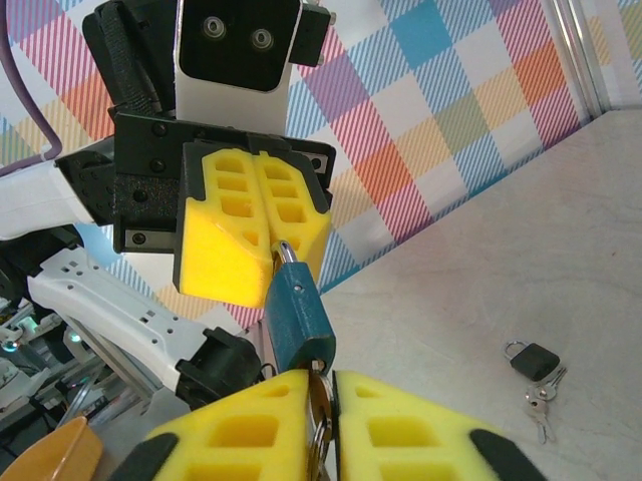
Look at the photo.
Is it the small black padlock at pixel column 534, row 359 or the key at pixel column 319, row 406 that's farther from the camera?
the small black padlock
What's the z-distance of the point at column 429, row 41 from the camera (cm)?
approximately 68.6 centimeters
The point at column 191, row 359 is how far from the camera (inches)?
approximately 16.2 inches
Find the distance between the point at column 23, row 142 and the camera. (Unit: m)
approximately 0.630 meters
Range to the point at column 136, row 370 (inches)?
approximately 29.3 inches
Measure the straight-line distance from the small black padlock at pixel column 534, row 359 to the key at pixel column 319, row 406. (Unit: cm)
approximately 34.6 centimeters
